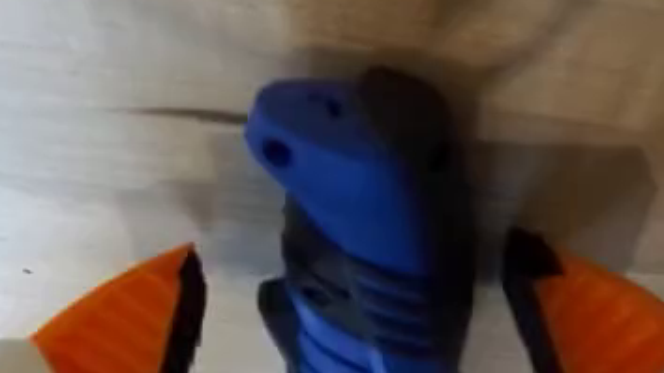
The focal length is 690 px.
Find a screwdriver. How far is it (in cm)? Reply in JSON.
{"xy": [362, 283], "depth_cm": 18.3}
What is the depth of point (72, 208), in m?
0.22
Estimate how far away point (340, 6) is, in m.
0.16
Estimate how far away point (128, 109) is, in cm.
18.8
